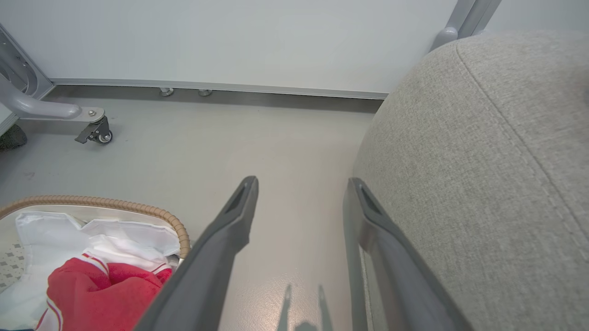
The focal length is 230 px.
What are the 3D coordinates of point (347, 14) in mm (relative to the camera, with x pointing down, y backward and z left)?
(-278, -415, -100)

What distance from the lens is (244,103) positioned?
2.074ft

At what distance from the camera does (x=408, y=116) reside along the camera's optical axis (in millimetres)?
205

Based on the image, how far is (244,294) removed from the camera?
0.359 m

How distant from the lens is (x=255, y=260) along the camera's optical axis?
390 mm

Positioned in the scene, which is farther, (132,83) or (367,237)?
(132,83)

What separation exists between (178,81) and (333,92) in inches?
15.02

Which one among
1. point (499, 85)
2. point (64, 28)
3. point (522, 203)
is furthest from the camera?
point (64, 28)

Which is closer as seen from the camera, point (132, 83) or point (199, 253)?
point (199, 253)

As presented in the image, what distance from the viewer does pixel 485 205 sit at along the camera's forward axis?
0.127 metres

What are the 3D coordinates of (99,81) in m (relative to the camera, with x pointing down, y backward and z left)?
(-0.214, -0.563, 0.501)

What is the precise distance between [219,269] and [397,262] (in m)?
0.053

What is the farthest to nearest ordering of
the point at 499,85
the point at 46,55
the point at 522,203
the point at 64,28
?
the point at 46,55
the point at 64,28
the point at 499,85
the point at 522,203

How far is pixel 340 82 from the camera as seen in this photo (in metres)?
0.532

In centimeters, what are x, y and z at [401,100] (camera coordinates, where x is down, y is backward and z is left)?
(-6.4, -22.3, -10.7)

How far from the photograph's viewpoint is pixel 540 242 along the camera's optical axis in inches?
4.03

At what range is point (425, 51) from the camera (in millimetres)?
459

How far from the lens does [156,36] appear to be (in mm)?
464

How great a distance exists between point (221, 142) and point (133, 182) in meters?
0.202

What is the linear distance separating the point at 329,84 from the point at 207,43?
28.4cm

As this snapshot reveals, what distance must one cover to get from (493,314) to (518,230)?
0.146 feet

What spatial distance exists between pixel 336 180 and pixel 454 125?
337 millimetres

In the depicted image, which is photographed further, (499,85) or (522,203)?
(499,85)
